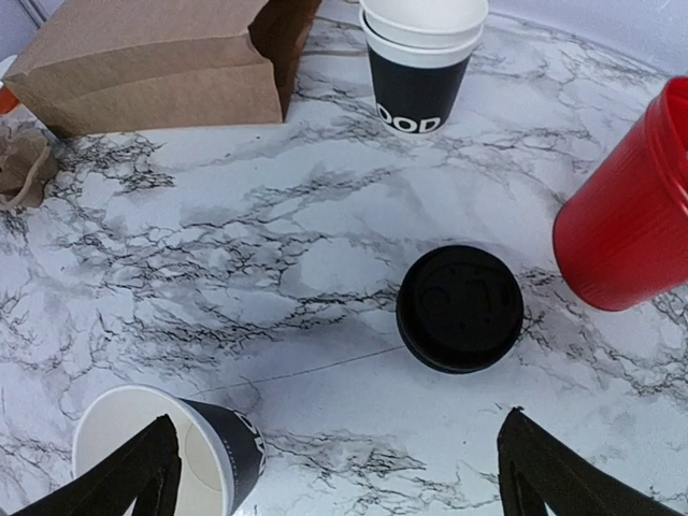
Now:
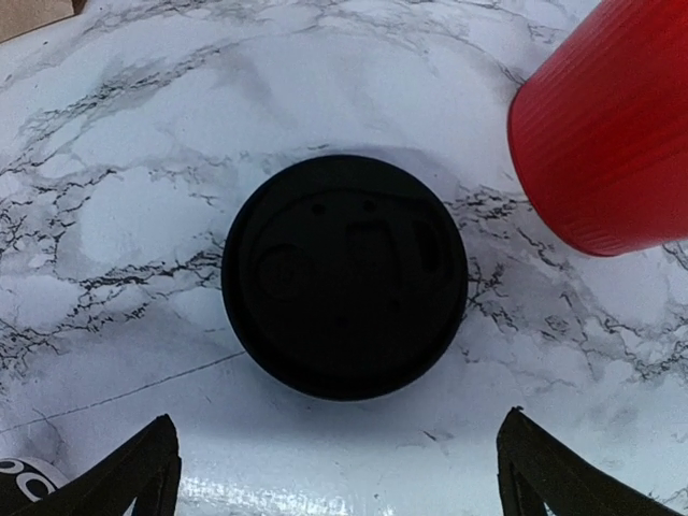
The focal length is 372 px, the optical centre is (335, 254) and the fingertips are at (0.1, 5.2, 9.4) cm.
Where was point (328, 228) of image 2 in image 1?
[457, 281]
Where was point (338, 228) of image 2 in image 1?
[462, 281]
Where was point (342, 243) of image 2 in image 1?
[463, 289]
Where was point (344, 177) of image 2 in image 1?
[465, 257]
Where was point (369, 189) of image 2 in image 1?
[477, 264]
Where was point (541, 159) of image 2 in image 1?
[572, 248]
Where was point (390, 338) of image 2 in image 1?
[483, 336]
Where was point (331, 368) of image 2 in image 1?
[454, 348]
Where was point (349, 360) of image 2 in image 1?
[463, 345]
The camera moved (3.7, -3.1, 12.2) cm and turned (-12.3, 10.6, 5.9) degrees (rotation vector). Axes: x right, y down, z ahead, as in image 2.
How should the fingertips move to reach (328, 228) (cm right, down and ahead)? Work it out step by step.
Same point in image 1: (457, 281)
Lens distortion: too large to triangulate
Estimated depth ≈ 11.9 cm
Right of the camera = (x − centre x) × depth ÷ focal length = (328 − 335) × 11.9 ÷ 372 = -0.2 cm
Down from the camera = (y − centre y) × depth ÷ focal length = (228 − 254) × 11.9 ÷ 372 = -0.8 cm
Offset = (right, down, depth) − fingertips = (-0.2, -0.8, 11.9) − (0.1, 5.2, 9.4) = (-0.3, -6.0, 2.5) cm
Would closing now pinch that exact spot? no
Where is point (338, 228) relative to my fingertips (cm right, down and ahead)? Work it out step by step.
Same point in image 1: (462, 281)
Lens distortion: too large to triangulate
Estimated depth ≈ 11.9 cm
Right of the camera = (x − centre x) × depth ÷ focal length = (338 − 335) × 11.9 ÷ 372 = 0.1 cm
Down from the camera = (y − centre y) × depth ÷ focal length = (228 − 254) × 11.9 ÷ 372 = -0.8 cm
Offset = (right, down, depth) − fingertips = (0.1, -0.8, 11.9) − (0.1, 5.2, 9.4) = (0.0, -6.0, 2.5) cm
Would closing now pinch that exact spot? no
